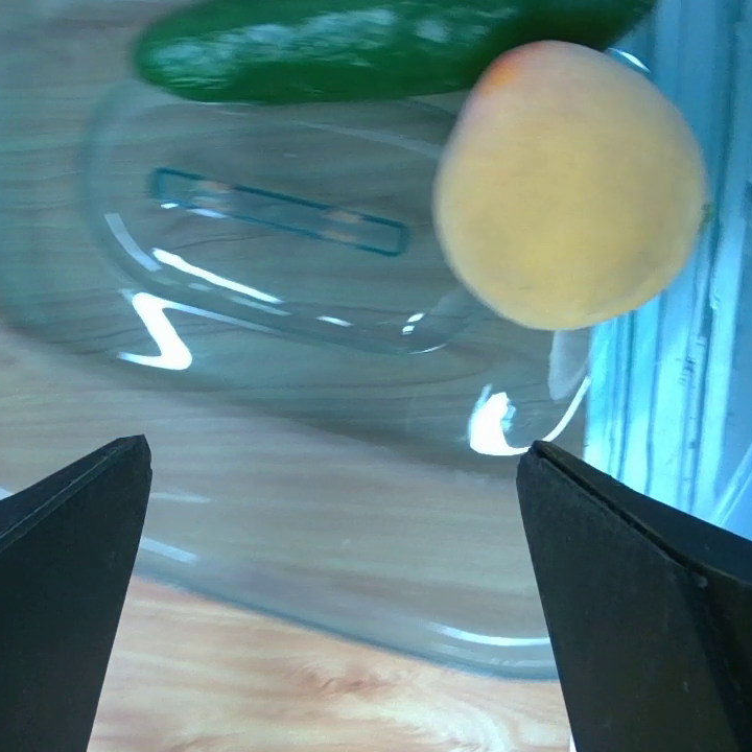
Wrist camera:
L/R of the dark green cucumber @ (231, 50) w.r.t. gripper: left
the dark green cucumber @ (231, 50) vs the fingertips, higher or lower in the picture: higher
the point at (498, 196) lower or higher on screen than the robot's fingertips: higher
